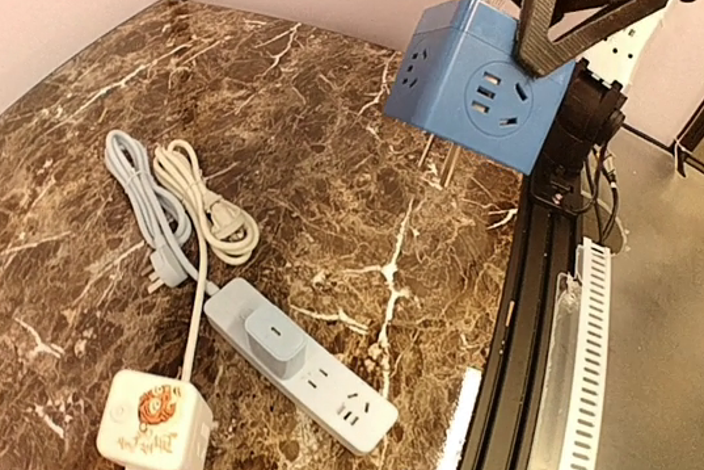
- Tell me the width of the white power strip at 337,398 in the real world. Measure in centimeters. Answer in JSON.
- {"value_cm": 4.6}
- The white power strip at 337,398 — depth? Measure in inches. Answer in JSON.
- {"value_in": 12.7}
